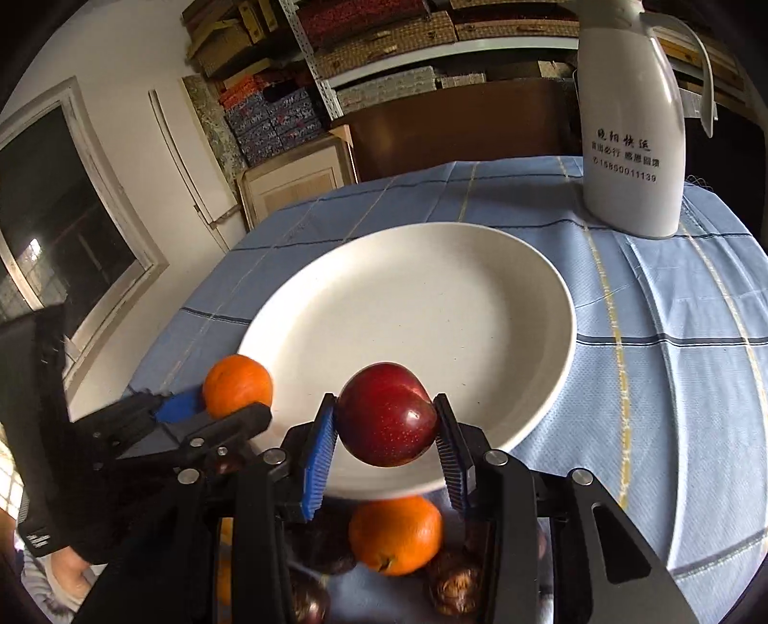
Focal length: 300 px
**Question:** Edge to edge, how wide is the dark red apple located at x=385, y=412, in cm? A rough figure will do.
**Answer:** 4

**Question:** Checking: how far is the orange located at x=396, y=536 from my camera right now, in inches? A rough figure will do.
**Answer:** 4

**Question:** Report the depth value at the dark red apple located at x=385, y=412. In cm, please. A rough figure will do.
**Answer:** 10

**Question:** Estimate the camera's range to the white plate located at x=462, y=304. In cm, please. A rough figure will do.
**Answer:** 24

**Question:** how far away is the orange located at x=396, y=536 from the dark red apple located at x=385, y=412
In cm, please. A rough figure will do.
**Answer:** 6

